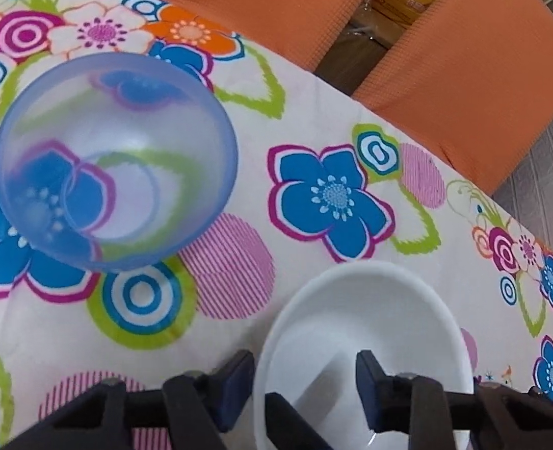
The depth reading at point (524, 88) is 0.605 m.
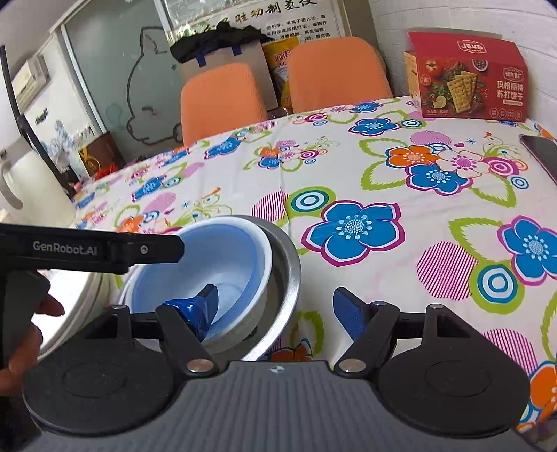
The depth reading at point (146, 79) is 1.299 m.
